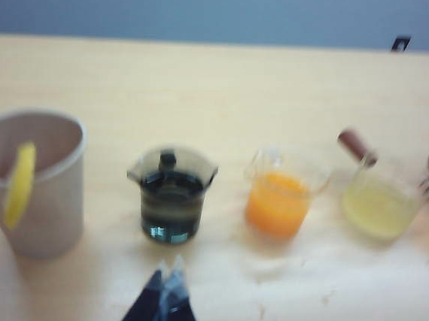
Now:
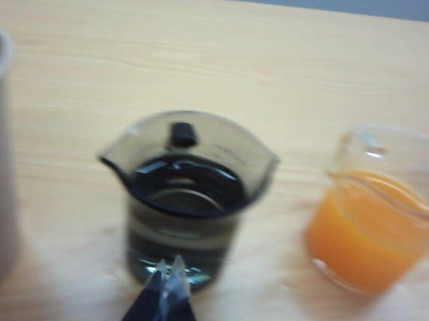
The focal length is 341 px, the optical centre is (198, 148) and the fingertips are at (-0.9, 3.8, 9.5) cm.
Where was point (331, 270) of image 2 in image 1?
[258, 228]
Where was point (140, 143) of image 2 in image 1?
[146, 165]
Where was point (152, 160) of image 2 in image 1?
[153, 175]
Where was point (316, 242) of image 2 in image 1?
[249, 214]
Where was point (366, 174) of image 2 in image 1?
[270, 174]
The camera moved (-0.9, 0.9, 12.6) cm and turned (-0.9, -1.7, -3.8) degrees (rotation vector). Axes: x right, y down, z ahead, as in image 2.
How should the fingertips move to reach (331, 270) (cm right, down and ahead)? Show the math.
Same point in image 1: (258, 228)
Lens distortion: small
With the camera's turn undone = (258, 228) rotated by (0.9, 1.7, 3.8) degrees = (263, 227)
Disparity in x = 263 − 331 = -68 px
Pixels from centre = 263 − 198 = 65 px
Depth = (focal length × move right − pixels from centre × move ahead) / disparity = (341 × (-0.9) − 65 × 12.6) / (-68) = (-306.9 − 819) / (-68) = -1125.9 / (-68) = 16.6 cm
Right of the camera = (x − centre x) × depth / focal length = (331 − 198) × 16.6 / 341 = 6.5 cm
Down from the camera = (y − centre y) × depth / focal length = (270 − 148) × 16.6 / 341 = 5.9 cm
Offset = (right, down, depth) − fingertips = (6.5, 5.9, 16.6) − (-0.9, 3.8, 9.5) = (7.4, 2.1, 7.1) cm
If I closed now, would that point be between the fingertips? no
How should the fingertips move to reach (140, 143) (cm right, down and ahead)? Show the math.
Same point in image 1: (146, 165)
Lens distortion: small
With the camera's turn undone = (146, 165) rotated by (0.9, 1.7, 3.8) degrees = (156, 156)
Disparity in x = 156 − 140 = 16 px
Pixels from centre = 156 − 198 = -42 px
Depth = (focal length × move right − pixels from centre × move ahead) / disparity = (341 × (-0.9) − (-42) × 12.6) / 16 = (-306.9 − (-529.2)) / 16 = 222.3 / 16 = 13.9 cm
Right of the camera = (x − centre x) × depth / focal length = (140 − 198) × 13.9 / 341 = -2.4 cm
Down from the camera = (y − centre y) × depth / focal length = (143 − 148) × 13.9 / 341 = -0.2 cm
Offset = (right, down, depth) − fingertips = (-2.4, -0.2, 13.9) − (-0.9, 3.8, 9.5) = (-1.5, -4.0, 4.4) cm
If I closed now, would that point be between the fingertips? no
